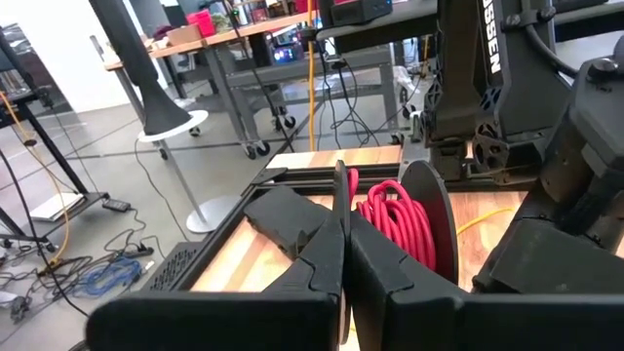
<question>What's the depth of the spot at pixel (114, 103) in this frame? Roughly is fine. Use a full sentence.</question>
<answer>The spot at pixel (114, 103) is at a depth of 5.2 meters.</answer>
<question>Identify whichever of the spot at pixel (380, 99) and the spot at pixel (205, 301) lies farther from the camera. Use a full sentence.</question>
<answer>Between the spot at pixel (380, 99) and the spot at pixel (205, 301), the greater distance from the camera belongs to the spot at pixel (380, 99).</answer>
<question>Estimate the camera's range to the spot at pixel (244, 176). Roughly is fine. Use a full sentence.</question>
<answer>The camera sees the spot at pixel (244, 176) at a depth of 2.4 meters.</answer>
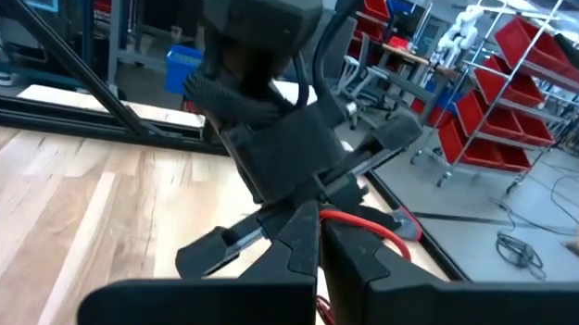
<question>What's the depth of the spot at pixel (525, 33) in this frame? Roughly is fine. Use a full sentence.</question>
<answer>The spot at pixel (525, 33) is at a depth of 2.4 meters.</answer>
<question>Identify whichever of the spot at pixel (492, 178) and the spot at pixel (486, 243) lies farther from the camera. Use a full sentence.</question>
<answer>Between the spot at pixel (492, 178) and the spot at pixel (486, 243), the greater distance from the camera belongs to the spot at pixel (492, 178).</answer>
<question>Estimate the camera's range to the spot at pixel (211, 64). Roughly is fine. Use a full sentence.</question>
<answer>The camera sees the spot at pixel (211, 64) at a depth of 0.2 meters.</answer>
